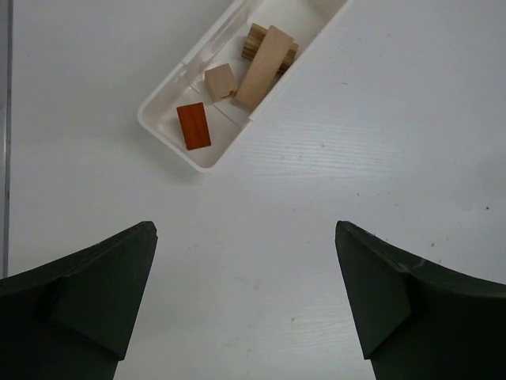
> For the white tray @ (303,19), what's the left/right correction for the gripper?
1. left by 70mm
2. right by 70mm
2
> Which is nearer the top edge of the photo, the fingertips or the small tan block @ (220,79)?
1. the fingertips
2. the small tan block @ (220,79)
2
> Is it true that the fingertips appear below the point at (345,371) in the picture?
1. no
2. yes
1
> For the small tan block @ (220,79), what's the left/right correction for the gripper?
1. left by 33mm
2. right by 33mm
1
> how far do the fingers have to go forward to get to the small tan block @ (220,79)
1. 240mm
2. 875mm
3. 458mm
1
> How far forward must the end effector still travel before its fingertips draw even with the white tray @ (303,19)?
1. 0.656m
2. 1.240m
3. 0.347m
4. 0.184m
3
